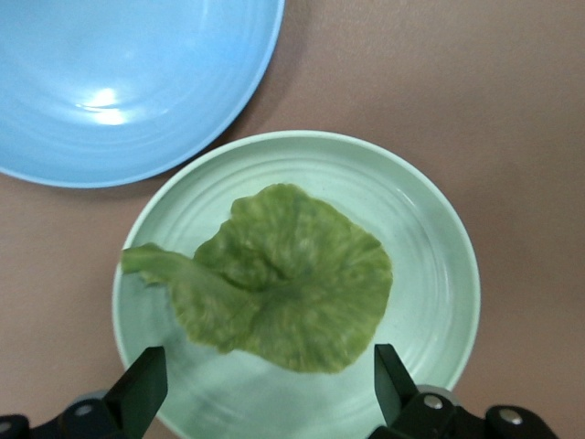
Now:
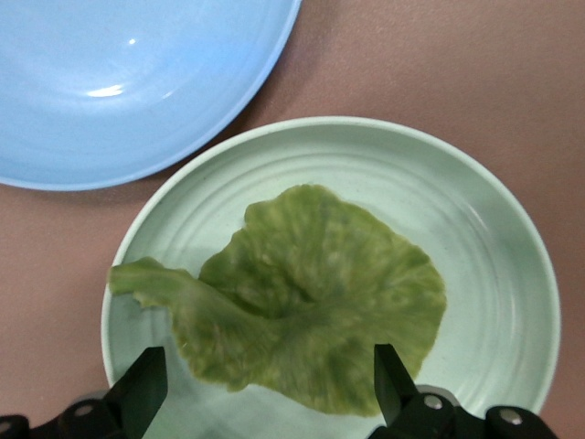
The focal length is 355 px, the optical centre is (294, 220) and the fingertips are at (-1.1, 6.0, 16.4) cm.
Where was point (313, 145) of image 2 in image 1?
[287, 152]
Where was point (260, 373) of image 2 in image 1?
[244, 340]
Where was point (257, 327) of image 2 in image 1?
[241, 299]
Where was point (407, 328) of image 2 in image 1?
[363, 300]
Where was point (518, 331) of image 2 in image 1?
[451, 301]
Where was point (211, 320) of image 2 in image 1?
[204, 293]
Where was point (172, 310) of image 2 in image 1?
[171, 286]
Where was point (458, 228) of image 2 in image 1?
[405, 220]
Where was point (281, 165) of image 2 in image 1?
[261, 167]
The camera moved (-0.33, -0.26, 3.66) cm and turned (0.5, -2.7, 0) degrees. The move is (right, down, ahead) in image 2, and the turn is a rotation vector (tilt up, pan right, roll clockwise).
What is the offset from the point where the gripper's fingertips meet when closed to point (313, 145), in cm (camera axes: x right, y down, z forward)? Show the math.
In image 1: (287, 152)
Lens distortion: small
Corrected for the turn = (287, 152) rotated by (-0.5, 2.7, 0) degrees = (304, 155)
Disparity in y = 155 − 145 = 10 px
Pixels from centre = 155 − 220 = -65 px
Depth = (focal length × move down − pixels from centre × move ahead) ÷ disparity = (355 × (-0.26) − (-65) × 3.66) ÷ 10 = (-92.3 − (-237.9)) ÷ 10 = 145.6 ÷ 10 = 14.6 cm
Right of the camera = (x − centre x) × depth ÷ focal length = (313 − 294) × 14.6 ÷ 355 = 0.8 cm
Down from the camera = (y − centre y) × depth ÷ focal length = (145 − 220) × 14.6 ÷ 355 = -3.1 cm
Offset = (right, down, depth) − fingertips = (0.8, -3.1, 14.6) − (-1.1, 6.0, 16.4) = (1.9, -9.1, -1.8) cm
Between the fingers? no
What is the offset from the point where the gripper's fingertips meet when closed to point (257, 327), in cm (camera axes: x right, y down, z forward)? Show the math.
In image 1: (241, 299)
Lens distortion: small
Corrected for the turn = (241, 299) rotated by (-0.5, 2.7, 0) degrees = (258, 302)
Disparity in y = 302 − 327 = -25 px
Pixels from centre = 302 − 220 = 82 px
Depth = (focal length × move down − pixels from centre × move ahead) ÷ disparity = (355 × (-0.26) − 82 × 3.66) ÷ (-25) = (-92.3 − 300.12) ÷ (-25) = -392.42 ÷ (-25) = 15.7 cm
Right of the camera = (x − centre x) × depth ÷ focal length = (257 − 294) × 15.7 ÷ 355 = -1.6 cm
Down from the camera = (y − centre y) × depth ÷ focal length = (327 − 220) × 15.7 ÷ 355 = 4.7 cm
Offset = (right, down, depth) − fingertips = (-1.6, 4.7, 15.7) − (-1.1, 6.0, 16.4) = (-0.5, -1.3, -0.7) cm
Between the fingers? maybe
